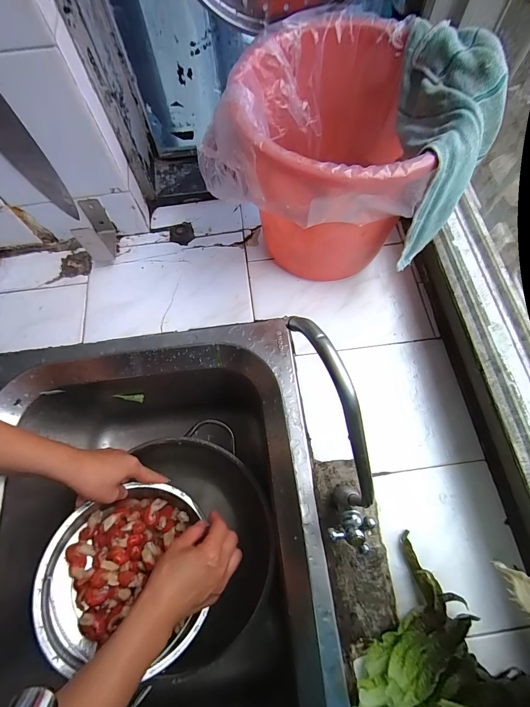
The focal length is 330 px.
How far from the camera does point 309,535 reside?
0.335 m

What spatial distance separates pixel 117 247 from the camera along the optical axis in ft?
1.583

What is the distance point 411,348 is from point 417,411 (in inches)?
3.13

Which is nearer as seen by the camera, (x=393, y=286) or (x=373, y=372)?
(x=373, y=372)

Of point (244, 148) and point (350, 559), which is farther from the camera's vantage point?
point (350, 559)

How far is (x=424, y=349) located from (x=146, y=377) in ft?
1.185

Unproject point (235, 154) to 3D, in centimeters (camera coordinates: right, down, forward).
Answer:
(-2.8, -19.1, 31.6)

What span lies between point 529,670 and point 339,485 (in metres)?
0.219

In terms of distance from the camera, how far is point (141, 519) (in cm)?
49.1

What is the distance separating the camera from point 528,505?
0.995 feet

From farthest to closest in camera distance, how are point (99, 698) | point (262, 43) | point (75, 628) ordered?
1. point (75, 628)
2. point (262, 43)
3. point (99, 698)

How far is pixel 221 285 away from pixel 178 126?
0.810 feet

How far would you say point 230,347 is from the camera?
42.1 cm

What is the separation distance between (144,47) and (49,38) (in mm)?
162

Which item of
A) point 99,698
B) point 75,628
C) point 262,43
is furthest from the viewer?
point 75,628

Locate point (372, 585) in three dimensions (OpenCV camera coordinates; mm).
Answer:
(105, 226, 321)

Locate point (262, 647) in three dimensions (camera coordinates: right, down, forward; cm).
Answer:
(-0.3, 41.6, 46.5)

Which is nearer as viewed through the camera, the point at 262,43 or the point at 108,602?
the point at 262,43

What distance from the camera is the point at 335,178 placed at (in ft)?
0.870

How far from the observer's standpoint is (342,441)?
48.3cm

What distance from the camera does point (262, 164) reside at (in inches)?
11.48

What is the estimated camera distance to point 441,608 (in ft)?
0.985

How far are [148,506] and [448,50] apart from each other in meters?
0.640
